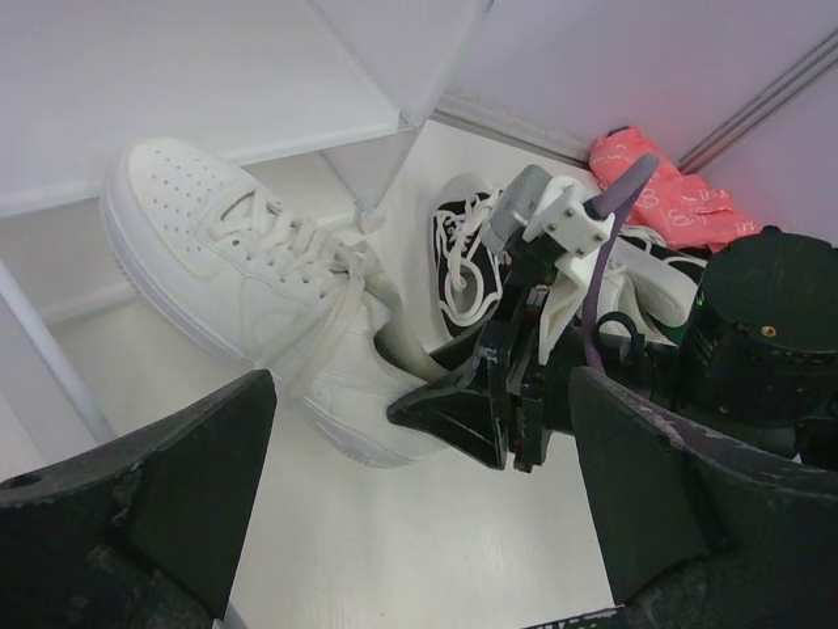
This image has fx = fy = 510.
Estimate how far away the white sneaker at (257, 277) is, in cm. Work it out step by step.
Physical span ≈ 22.2 cm
Edges: (113, 169), (409, 390)
Span in pixels = √((409 - 113)² + (390 - 169)²) = 369 px
Distance from the camera = focal length × physical span / span in pixels = 510 × 22.2 / 369 = 30.7 cm
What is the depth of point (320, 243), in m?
0.313
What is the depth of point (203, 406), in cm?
11.3
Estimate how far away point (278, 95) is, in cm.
46.0
